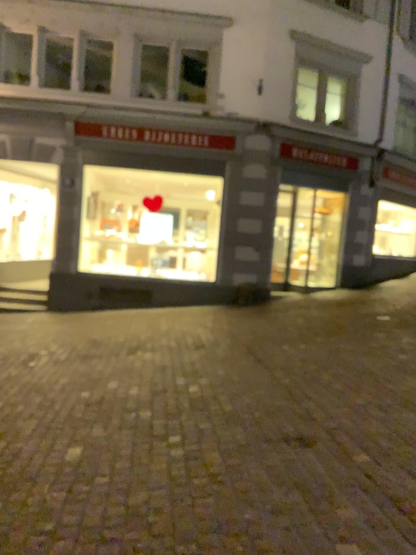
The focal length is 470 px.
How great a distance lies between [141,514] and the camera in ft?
7.22

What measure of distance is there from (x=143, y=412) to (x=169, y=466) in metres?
0.95

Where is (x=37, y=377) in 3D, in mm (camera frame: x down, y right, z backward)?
(1058, -1704, -4660)

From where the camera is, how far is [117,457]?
2811 millimetres

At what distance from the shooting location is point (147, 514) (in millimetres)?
2199

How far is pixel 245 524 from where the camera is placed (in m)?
2.08

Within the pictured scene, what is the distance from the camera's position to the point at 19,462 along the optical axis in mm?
2795

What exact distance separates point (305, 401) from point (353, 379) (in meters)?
0.74

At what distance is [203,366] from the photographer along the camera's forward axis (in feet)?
15.8

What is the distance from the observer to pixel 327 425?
319 centimetres

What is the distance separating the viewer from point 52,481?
254cm

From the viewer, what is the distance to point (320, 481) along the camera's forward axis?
2439mm

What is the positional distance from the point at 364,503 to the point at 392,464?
0.49 m

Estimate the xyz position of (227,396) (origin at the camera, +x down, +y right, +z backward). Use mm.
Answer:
(1031, 167, -3834)

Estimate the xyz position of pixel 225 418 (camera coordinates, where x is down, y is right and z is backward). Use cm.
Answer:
(106, 13, -336)
